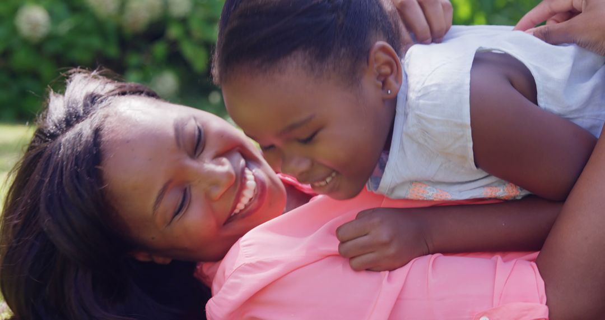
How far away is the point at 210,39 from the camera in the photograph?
238 inches

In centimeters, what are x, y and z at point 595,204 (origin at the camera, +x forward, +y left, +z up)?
(182, -76, -12)

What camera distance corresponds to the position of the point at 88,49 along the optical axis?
245 inches

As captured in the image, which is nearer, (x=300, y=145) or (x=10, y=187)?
(x=300, y=145)

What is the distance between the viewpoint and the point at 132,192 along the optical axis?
7.48ft

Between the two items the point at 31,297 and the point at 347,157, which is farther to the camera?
the point at 31,297

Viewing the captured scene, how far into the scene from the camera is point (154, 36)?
6.47m

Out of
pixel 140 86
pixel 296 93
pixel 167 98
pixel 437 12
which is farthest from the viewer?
pixel 167 98

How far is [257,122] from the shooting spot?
1909 mm

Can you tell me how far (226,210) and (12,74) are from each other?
16.3 ft

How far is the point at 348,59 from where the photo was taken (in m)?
1.89

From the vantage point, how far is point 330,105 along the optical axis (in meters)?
1.88

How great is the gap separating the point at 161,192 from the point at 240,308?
485 millimetres

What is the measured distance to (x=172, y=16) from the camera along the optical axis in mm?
6199

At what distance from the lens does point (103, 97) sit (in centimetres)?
264

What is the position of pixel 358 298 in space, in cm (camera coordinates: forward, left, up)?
(193, -15, -38)

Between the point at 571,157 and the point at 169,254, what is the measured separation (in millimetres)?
1362

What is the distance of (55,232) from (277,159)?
2.74 feet

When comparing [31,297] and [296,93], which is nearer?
[296,93]

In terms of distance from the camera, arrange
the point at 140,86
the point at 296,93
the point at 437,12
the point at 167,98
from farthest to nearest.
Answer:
the point at 167,98 → the point at 140,86 → the point at 437,12 → the point at 296,93

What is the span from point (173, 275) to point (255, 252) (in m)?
0.64

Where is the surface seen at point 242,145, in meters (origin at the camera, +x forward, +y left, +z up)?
(2.53, 0.22, 0.05)

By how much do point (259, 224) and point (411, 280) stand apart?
690 millimetres
